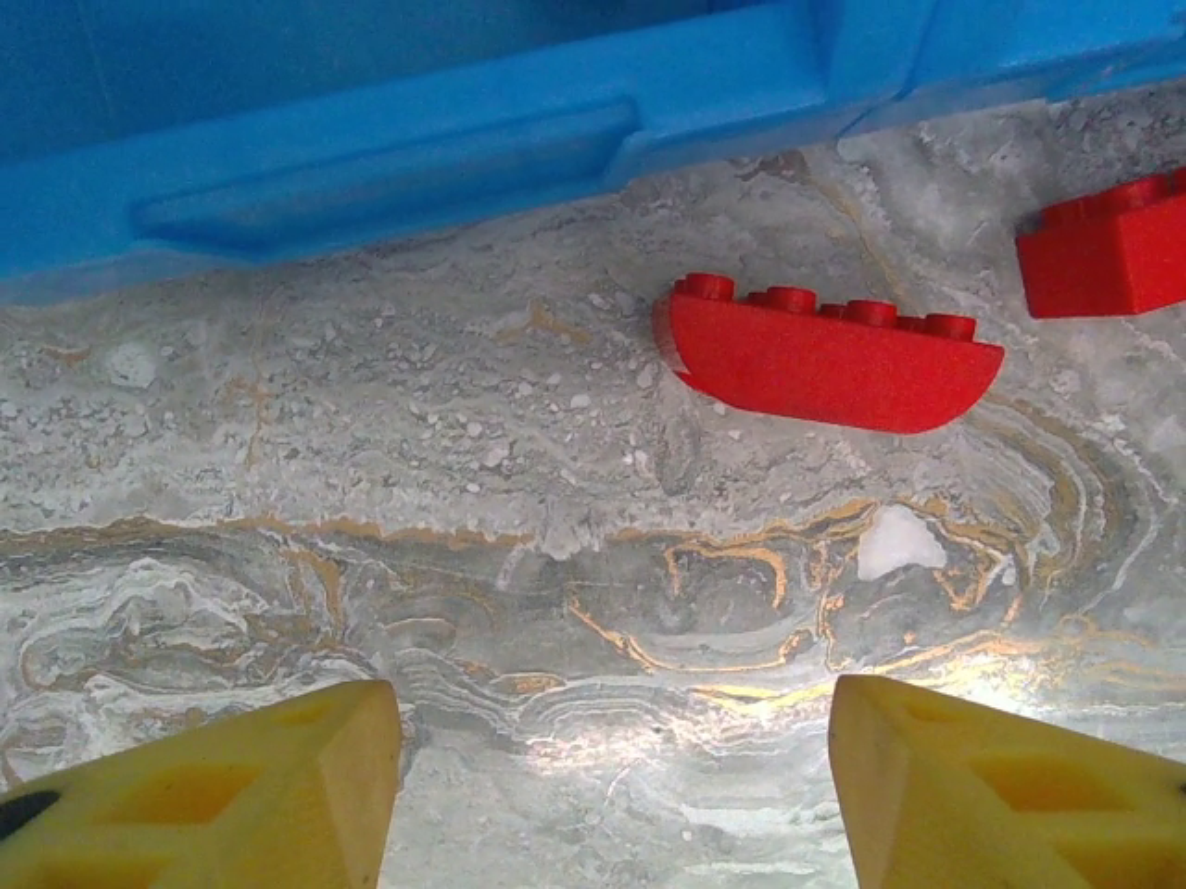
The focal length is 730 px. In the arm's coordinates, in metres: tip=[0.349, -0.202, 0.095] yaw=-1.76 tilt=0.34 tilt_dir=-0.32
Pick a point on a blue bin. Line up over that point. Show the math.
Blue bin: at (182, 137)
Spot straight below the gripper: (596, 561)
Error right in the image ≈ -0.056 m
Error up in the image ≈ 0.074 m
Image right, in the arm's axes = (cos(yaw), sin(yaw)) = (cos(-1.76), sin(-1.76)) = (-0.188, -0.982)
Image up, in the arm's axes = (-sin(yaw), cos(yaw)) = (0.982, -0.188)
Move = error right × image right + error up × image up = -0.056 × (-0.188, -0.982) + 0.074 × (0.982, -0.188) = (0.083, 0.041) m
New position = tip + move = (0.349, -0.202) + (0.083, 0.041) = (0.432, -0.161) m
Length of the move = √(0.083² + 0.041²) = 0.093 m
Lined up to begin with (within 0.02 m)? 0.093 ≥ 0.02, so no
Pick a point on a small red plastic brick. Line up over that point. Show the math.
Small red plastic brick: at (1105, 254)
Spot straight below the gripper: (596, 561)
Error right in the image ≈ 0.096 m
Error up in the image ≈ 0.066 m
Image right, in the arm's axes = (cos(yaw), sin(yaw)) = (cos(-1.76), sin(-1.76)) = (-0.188, -0.982)
Image up, in the arm's axes = (-sin(yaw), cos(yaw)) = (0.982, -0.188)
Move = error right × image right + error up × image up = 0.096 × (-0.188, -0.982) + 0.066 × (0.982, -0.188) = (0.047, -0.107) m
New position = tip + move = (0.349, -0.202) + (0.047, -0.107) = (0.396, -0.309) m
Length of the move = √(0.047² + (-0.107)²) = 0.117 m
Lined up to begin with (within 0.02 m)? 0.117 ≥ 0.02, so no
